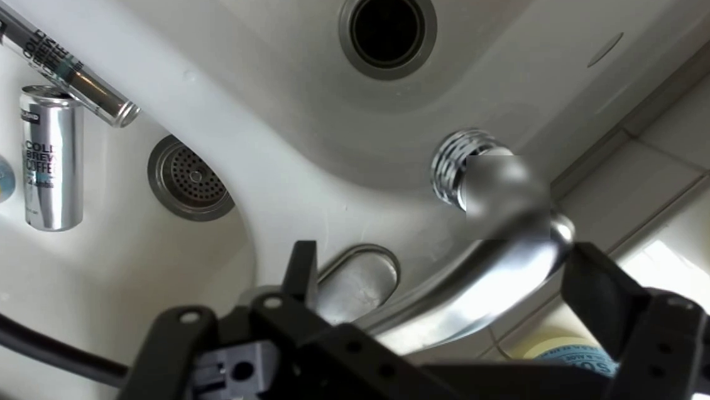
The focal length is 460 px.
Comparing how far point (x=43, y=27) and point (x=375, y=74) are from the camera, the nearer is point (x=43, y=27).
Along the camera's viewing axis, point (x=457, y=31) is 21.7 inches out.
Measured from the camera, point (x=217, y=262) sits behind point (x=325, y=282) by 9.0 inches.
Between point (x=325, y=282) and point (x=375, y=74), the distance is 12.0 inches.
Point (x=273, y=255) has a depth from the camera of 14.4 inches.
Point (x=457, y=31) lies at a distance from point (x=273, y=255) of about 14.1 inches.
